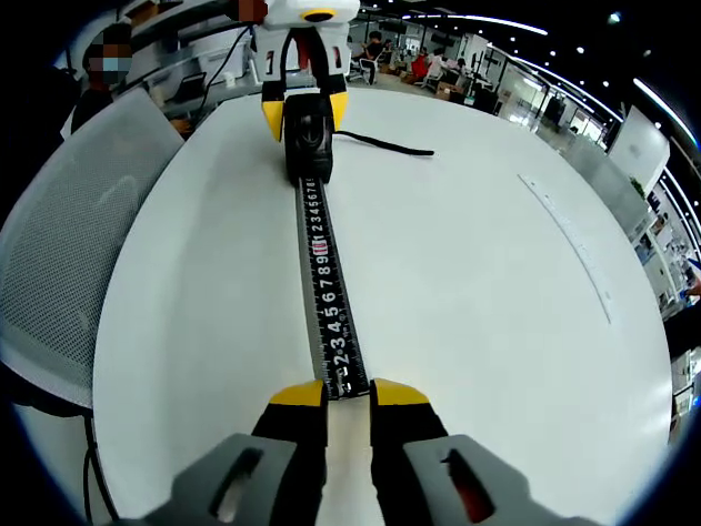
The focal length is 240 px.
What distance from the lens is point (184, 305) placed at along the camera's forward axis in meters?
0.14

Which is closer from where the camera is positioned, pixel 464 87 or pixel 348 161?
pixel 348 161

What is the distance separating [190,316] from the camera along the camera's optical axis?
0.14 m

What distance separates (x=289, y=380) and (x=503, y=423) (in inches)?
5.97

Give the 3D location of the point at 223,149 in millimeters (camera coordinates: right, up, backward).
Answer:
(-184, 167, -277)

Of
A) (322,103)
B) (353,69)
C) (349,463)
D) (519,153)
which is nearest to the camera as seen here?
(349,463)

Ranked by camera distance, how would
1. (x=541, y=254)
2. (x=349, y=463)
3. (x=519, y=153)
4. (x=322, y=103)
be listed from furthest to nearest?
(x=519, y=153), (x=541, y=254), (x=322, y=103), (x=349, y=463)

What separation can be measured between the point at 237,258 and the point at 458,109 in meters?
0.72

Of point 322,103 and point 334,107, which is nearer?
point 322,103

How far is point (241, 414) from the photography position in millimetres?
107

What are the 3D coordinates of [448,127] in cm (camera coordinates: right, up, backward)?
(20.2, 28.6, -40.0)

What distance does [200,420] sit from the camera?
0.325 feet

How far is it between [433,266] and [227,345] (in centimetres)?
16.5

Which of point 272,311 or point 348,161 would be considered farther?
point 348,161

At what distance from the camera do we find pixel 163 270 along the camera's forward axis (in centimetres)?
15.7

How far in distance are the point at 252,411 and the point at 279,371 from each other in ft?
0.10

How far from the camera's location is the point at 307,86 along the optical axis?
829 millimetres

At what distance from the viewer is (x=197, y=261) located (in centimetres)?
16.6

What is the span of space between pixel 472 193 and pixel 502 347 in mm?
192

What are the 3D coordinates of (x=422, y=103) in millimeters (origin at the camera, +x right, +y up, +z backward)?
(189, 426, -498)

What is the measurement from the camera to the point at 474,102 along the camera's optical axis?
126.82 inches

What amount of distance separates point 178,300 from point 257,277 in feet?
0.23

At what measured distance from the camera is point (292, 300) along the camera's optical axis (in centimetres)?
15.6
